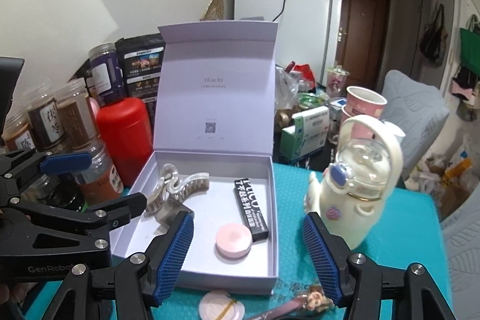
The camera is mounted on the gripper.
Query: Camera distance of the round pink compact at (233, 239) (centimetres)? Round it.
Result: 28 cm.
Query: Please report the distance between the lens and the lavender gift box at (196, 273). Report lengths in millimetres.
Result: That's 205 mm.
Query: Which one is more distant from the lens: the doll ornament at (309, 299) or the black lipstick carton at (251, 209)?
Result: The black lipstick carton sits farther back.
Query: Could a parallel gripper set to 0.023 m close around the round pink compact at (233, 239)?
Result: no
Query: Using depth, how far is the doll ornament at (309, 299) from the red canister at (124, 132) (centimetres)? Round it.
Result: Just about 36 cm.
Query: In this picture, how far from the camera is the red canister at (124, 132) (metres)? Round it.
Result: About 0.32 m from the camera.
